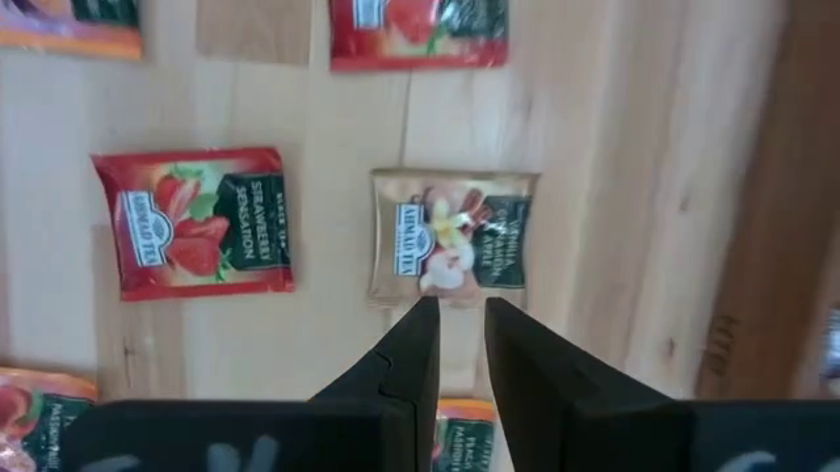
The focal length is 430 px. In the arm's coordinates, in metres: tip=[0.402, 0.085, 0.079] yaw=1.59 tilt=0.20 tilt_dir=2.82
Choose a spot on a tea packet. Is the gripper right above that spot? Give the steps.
Tea packet: at (453, 215)
Going straight down, the gripper lands at: (431, 246)
Error right in the picture ≈ 0.010 m
Error up in the picture ≈ 0.015 m
Picture right, in the arm's axes = (cos(yaw), sin(yaw)) = (cos(1.59), sin(1.59)) = (-0.019, 1.000)
Picture up, in the arm's axes = (-sin(yaw), cos(yaw)) = (-1.000, -0.019)
Move = error right × picture right + error up × picture up = 0.010 × (-0.019, 1.000) + 0.015 × (-1.000, -0.019) = (-0.015, 0.010) m
Target = tip + move = (0.402, 0.085) + (-0.015, 0.010) = (0.387, 0.095) m
Distance to move = √((-0.015)² + 0.010²) = 0.018 m
Lined up (within 0.02 m)? 0.018 < 0.02, so yes
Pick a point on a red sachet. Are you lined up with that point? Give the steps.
Red sachet: at (197, 202)
Going straight down, the gripper lands at: (431, 246)
Error right in the picture ≈ -0.102 m
Error up in the picture ≈ 0.022 m
Picture right, in the arm's axes = (cos(yaw), sin(yaw)) = (cos(1.59), sin(1.59)) = (-0.019, 1.000)
Picture up, in the arm's axes = (-sin(yaw), cos(yaw)) = (-1.000, -0.019)
Move = error right × picture right + error up × picture up = -0.102 × (-0.019, 1.000) + 0.022 × (-1.000, -0.019) = (-0.020, -0.102) m
Target = tip + move = (0.402, 0.085) + (-0.020, -0.102) = (0.382, -0.017) m
Distance to move = √((-0.020)² + (-0.102)²) = 0.104 m
Lined up (within 0.02 m)? 0.104 ≥ 0.02, so no
